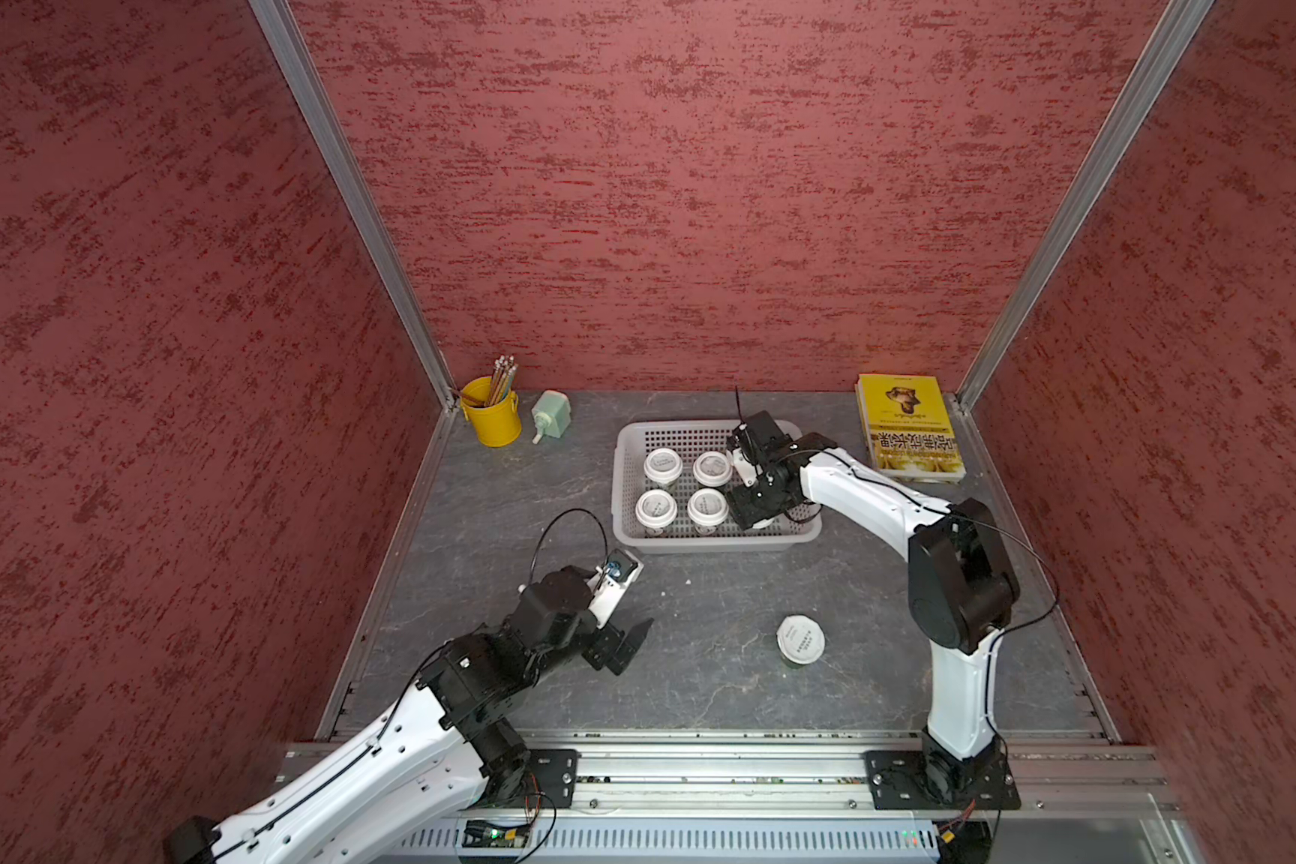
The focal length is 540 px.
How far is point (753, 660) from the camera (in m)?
0.864
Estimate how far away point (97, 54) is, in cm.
51.4
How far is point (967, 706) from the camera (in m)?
0.596
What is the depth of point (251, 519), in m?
0.700
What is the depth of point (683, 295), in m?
1.064
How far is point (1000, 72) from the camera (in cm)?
77.7
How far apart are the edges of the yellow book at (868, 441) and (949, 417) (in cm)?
19.1
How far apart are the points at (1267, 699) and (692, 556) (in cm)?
75.2
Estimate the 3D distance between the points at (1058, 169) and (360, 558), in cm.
134.7
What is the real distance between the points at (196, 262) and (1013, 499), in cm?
136.3
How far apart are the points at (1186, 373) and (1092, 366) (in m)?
0.172
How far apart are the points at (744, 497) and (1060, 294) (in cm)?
68.8
